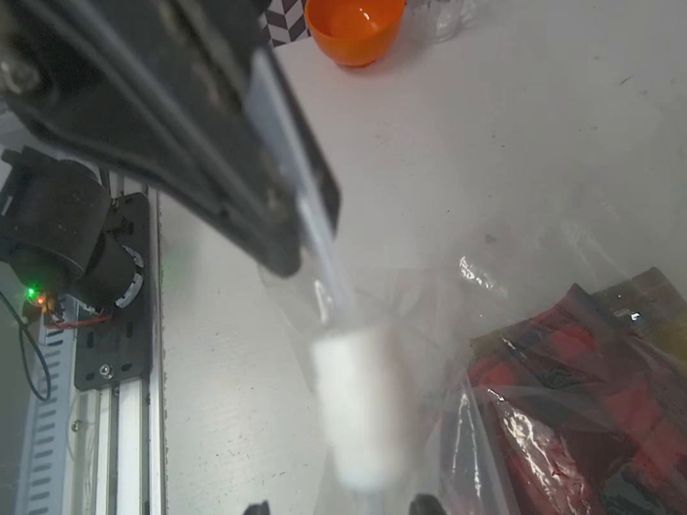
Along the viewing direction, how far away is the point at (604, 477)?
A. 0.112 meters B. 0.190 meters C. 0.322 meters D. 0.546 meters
C
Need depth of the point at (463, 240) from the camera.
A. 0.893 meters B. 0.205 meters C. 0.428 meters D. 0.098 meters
C
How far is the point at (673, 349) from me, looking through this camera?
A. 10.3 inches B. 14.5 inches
B
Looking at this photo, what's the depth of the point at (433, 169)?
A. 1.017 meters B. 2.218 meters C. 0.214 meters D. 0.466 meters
D
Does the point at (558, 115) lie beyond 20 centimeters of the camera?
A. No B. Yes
B
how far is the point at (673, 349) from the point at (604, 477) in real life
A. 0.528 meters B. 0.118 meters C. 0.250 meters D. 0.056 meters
B
